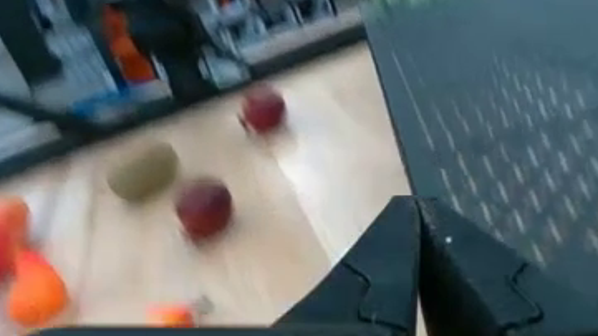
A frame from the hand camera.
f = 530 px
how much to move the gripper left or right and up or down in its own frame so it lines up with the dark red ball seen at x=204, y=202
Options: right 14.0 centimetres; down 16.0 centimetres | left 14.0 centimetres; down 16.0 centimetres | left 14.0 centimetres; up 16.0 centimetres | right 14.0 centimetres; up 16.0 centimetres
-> left 14.0 centimetres; down 16.0 centimetres
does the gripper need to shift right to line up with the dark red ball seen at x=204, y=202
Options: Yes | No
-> No
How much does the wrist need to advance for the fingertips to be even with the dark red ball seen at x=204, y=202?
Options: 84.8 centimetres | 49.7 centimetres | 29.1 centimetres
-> 29.1 centimetres
